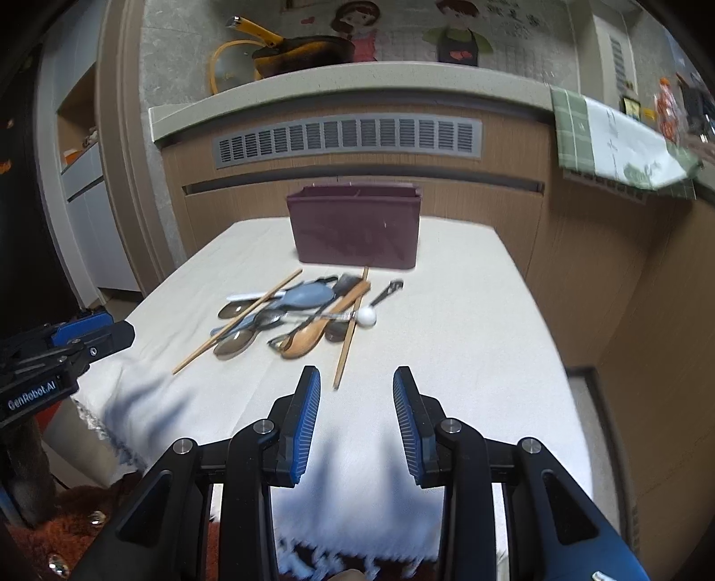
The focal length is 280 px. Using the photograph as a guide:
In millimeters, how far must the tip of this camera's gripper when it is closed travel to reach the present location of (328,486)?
95

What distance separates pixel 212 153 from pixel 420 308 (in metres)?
0.597

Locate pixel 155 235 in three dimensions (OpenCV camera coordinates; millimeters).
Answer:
(-537, -180, 576)

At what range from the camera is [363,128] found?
0.455 m

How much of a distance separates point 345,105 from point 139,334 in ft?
1.731

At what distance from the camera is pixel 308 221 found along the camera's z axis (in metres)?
0.366

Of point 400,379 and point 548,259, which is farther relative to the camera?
point 548,259

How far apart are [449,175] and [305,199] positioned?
12.17 inches

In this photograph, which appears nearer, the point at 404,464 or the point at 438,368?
the point at 404,464

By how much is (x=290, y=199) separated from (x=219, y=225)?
40.4 centimetres

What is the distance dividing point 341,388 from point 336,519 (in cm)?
11.2

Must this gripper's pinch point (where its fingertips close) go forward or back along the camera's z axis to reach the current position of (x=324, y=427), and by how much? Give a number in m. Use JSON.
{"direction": "forward", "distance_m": 0.067}

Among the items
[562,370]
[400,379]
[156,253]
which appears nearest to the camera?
[400,379]

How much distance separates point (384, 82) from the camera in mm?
375

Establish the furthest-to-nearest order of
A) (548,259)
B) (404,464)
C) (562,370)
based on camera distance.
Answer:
(548,259), (562,370), (404,464)

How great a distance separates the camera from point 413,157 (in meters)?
0.471

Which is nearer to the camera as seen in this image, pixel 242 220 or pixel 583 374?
pixel 242 220

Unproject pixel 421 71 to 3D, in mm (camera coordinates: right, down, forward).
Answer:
(115, -408, 347)

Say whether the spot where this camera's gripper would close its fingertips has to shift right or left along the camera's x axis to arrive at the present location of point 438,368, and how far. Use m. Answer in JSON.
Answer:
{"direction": "right", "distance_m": 0.074}

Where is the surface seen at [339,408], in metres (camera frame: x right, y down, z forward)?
(-0.013, 0.085, 0.210)

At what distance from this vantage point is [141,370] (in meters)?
0.239

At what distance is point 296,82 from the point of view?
1.291 feet

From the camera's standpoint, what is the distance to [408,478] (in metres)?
0.158

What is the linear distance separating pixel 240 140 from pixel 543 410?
2.295ft

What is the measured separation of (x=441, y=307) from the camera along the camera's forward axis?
0.307 metres

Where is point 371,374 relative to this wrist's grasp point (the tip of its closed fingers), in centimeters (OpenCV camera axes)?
(1.2, 2.7, 10.8)

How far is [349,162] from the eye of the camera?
0.502 metres
